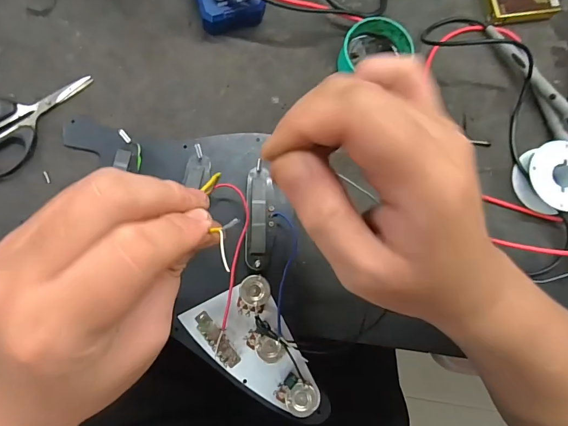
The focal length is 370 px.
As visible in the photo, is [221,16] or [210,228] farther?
[221,16]

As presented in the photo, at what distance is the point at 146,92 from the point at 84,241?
0.753 feet

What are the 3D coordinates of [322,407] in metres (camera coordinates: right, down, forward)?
(0.028, 0.147, 0.279)

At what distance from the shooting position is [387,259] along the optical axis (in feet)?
0.534

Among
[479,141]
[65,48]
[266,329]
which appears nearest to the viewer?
[266,329]

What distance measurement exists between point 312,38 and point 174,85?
5.32 inches

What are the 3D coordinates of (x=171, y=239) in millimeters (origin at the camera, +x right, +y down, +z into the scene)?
(-44, 10, 139)

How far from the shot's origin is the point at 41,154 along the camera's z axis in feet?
0.955

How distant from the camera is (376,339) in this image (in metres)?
0.313

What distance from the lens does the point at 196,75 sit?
0.324m

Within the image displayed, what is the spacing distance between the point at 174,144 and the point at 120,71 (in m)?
0.084

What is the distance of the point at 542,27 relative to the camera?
0.387 metres

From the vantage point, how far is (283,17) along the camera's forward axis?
1.131 feet

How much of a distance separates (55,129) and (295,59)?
0.218 metres

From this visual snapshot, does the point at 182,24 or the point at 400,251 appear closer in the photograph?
the point at 400,251

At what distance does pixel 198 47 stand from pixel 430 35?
0.218 metres

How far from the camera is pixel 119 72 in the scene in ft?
1.027

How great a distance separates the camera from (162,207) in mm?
148

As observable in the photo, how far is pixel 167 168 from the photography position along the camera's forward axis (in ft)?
0.980

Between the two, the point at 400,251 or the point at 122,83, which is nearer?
the point at 400,251

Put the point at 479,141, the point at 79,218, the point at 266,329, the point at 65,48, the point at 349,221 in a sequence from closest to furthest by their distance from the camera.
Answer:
the point at 79,218 → the point at 349,221 → the point at 266,329 → the point at 65,48 → the point at 479,141

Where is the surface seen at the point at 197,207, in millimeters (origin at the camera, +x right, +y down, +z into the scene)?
(-41, -2, 169)

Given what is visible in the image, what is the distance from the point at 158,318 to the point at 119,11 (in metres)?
0.293
